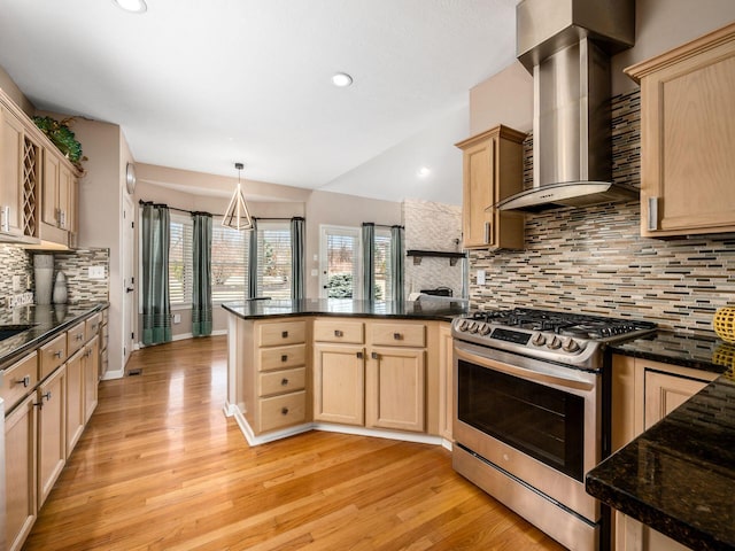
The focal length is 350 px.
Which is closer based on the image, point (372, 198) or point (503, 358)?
point (503, 358)

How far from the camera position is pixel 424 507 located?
1784 millimetres

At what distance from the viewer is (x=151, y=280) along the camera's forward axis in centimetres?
530

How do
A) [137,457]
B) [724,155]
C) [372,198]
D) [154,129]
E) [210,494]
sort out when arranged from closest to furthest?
[724,155], [210,494], [137,457], [154,129], [372,198]

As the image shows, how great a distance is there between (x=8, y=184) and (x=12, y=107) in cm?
45

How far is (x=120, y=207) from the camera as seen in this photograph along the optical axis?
368 centimetres

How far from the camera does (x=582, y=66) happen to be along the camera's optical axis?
191cm

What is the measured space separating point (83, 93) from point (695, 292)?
4.51 metres

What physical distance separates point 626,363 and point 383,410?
1.52 m

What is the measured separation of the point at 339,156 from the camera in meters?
4.66

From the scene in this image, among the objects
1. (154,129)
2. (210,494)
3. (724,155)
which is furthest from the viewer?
(154,129)

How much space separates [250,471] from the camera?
210 cm

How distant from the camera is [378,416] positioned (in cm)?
248

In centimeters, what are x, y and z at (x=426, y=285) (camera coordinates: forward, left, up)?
(718, -120, -20)

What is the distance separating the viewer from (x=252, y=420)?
245 centimetres

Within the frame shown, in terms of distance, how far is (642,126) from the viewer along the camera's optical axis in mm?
1626

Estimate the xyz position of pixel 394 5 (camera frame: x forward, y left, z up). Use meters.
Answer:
(2.01, -0.15, 1.54)

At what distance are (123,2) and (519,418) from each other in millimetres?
3072

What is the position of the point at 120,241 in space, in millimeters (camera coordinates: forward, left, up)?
(3697, 2592, 355)

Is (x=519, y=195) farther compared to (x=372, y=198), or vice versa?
(x=372, y=198)

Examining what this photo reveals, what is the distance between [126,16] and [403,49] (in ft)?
5.58

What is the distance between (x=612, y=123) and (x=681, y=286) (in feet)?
3.18

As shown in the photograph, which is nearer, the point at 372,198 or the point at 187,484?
the point at 187,484
